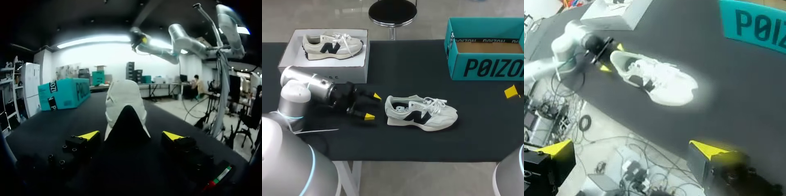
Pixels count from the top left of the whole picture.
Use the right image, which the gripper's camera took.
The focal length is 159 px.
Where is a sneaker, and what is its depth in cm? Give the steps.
Location: (657, 78)
Edge pixels: (647, 93), (657, 60)
Size in the image = √((657 - 647)² + (93 - 60)²) = 34 px
Actual size ≈ 9.4 cm
Distance from the camera = focal length · actual size / size in the image = 159 · 9.4 / 34 = 44.0 cm
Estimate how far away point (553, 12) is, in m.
4.121
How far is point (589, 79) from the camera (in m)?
0.716
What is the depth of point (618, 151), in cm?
124.6
